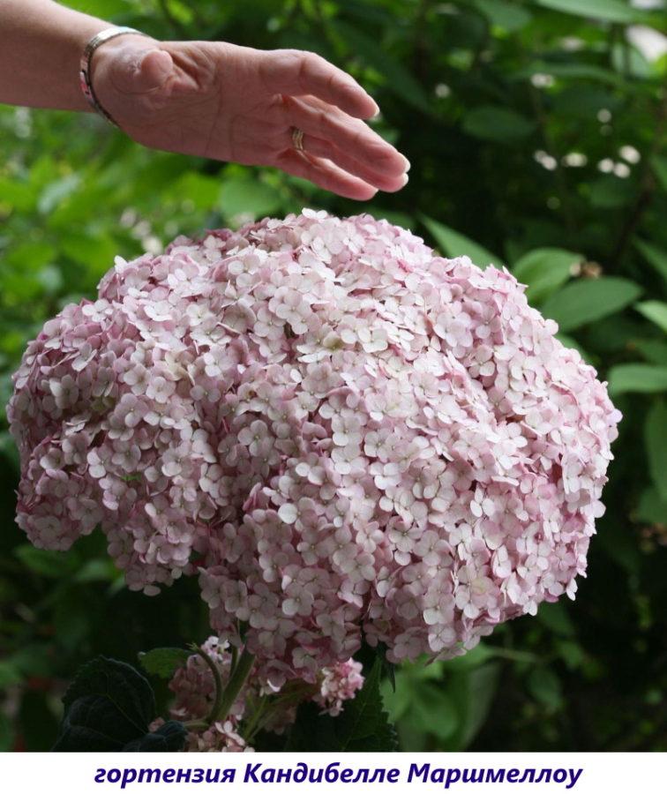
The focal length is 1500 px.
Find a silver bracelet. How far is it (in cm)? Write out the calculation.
Pixel: (87, 63)
Edge pixels: (88, 103), (109, 27)
Size in the image = √((109 - 88)² + (103 - 27)²) = 79 px
Actual size ≈ 4.6 cm
Distance from the camera = focal length × actual size / size in the image = 1500 × 4.6 / 79 = 87.3 cm
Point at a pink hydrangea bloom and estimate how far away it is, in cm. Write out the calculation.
Pixel: (318, 439)
Edge pixels: (18, 386), (600, 488)
Size in the image = √((600 - 18)² + (488 - 386)²) = 591 px
Actual size ≈ 30.1 cm
Distance from the camera = focal length × actual size / size in the image = 1500 × 30.1 / 591 = 76.4 cm
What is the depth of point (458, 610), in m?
0.745
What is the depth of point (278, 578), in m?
0.737
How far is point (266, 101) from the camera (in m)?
0.873
